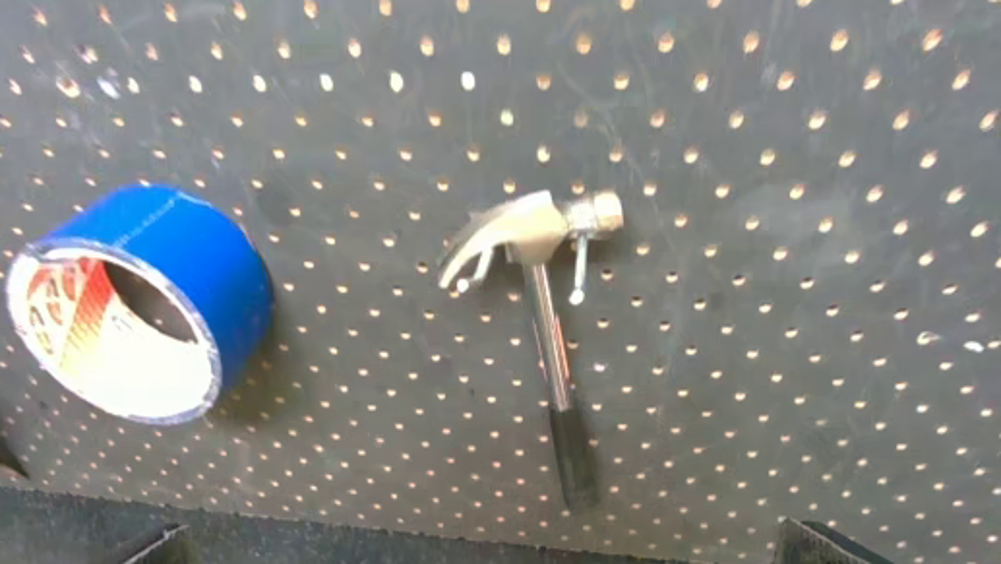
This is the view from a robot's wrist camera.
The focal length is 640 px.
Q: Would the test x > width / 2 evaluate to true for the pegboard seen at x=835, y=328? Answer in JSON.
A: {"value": "yes"}
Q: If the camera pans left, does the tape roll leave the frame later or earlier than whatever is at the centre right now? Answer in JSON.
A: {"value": "later"}
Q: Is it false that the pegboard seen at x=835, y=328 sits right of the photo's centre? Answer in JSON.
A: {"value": "no"}
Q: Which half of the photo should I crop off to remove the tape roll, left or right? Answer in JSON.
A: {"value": "left"}
